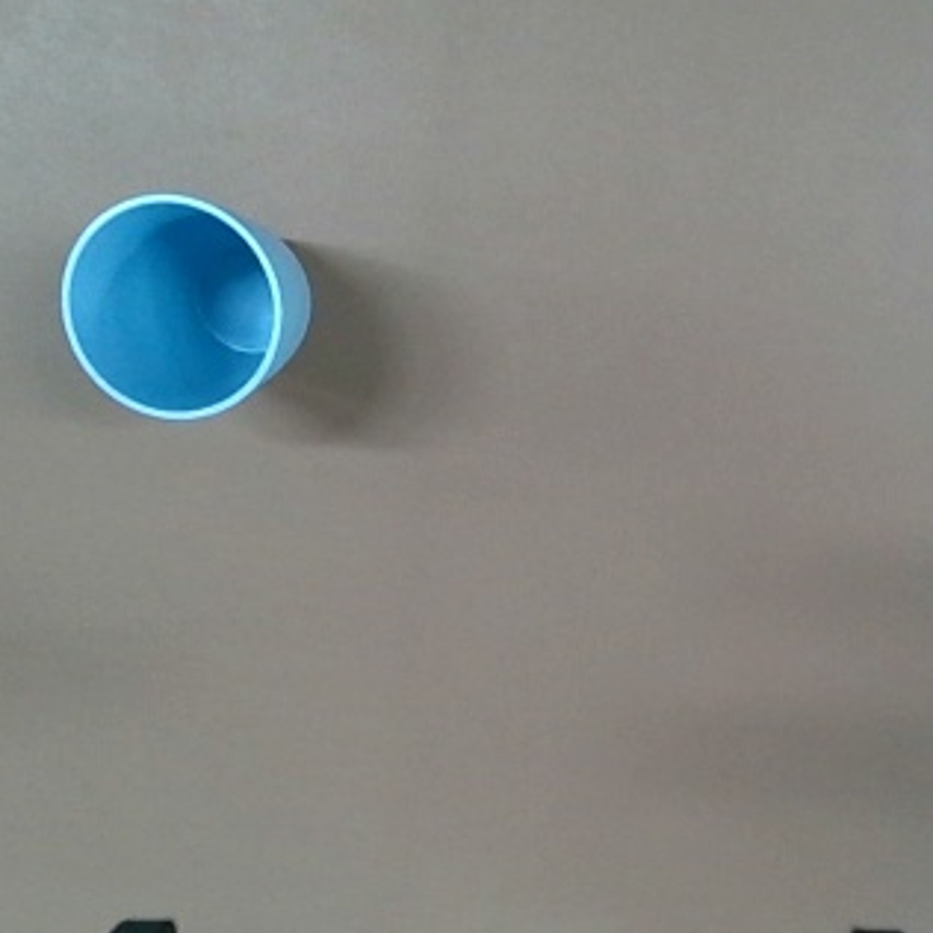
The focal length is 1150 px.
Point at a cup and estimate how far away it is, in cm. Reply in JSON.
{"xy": [181, 296], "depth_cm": 48.6}
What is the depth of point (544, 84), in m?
0.487
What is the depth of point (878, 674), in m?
0.555
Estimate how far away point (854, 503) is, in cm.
53.5
